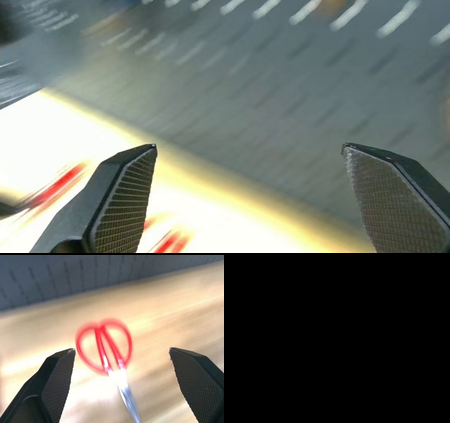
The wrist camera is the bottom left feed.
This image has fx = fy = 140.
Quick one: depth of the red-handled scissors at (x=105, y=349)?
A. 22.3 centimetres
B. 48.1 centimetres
A. 22.3 centimetres
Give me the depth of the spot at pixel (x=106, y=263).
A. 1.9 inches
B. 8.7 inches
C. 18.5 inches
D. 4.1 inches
B. 8.7 inches
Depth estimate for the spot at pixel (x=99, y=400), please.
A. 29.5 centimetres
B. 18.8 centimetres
B. 18.8 centimetres
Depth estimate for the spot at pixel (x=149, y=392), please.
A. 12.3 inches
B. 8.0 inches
B. 8.0 inches
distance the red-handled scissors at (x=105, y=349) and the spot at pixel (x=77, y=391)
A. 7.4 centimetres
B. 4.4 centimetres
A. 7.4 centimetres
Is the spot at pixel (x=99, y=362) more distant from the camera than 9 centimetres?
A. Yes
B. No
A. Yes
